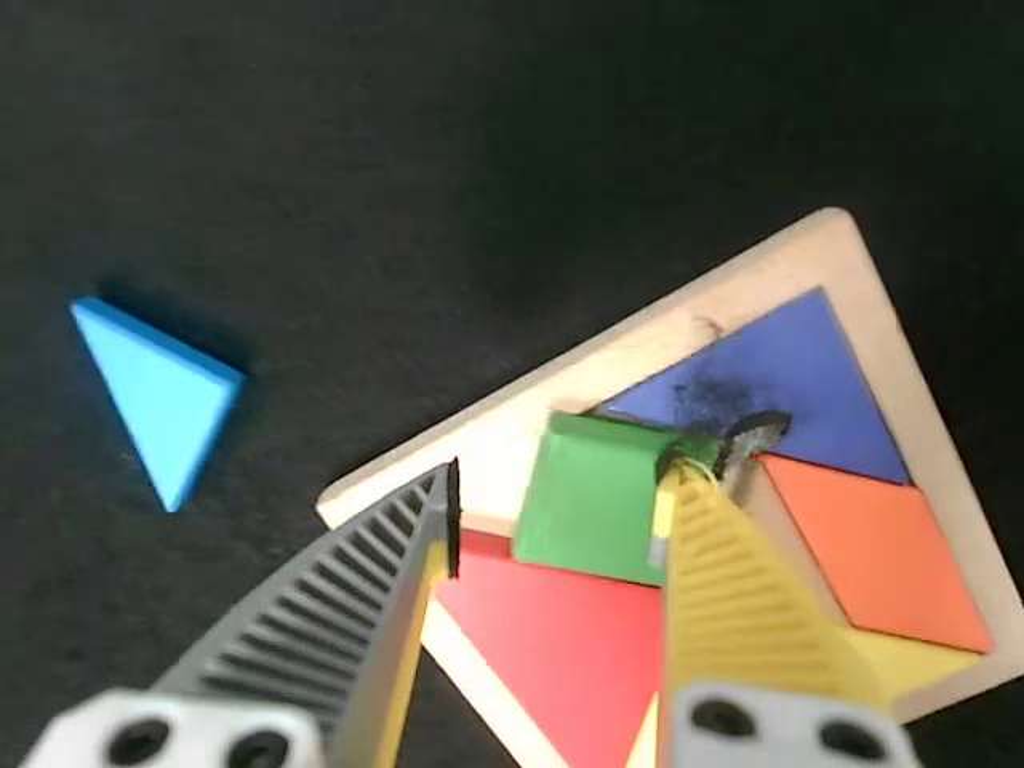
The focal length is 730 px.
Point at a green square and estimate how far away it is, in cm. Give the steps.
Pixel: (583, 501)
Opposite edges: (601, 576), (629, 422)
Size in the image = √((629 − 601)² + (576 − 422)²) = 157 px
Physical size ≈ 3.4 cm
Depth = focal length × physical size ÷ size in the image = 730 × 3.4 ÷ 157 = 15.8 cm
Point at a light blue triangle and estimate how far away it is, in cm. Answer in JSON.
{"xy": [157, 394], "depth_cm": 14.1}
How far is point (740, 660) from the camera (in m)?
0.09
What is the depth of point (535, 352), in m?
0.14
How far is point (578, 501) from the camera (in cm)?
14.6
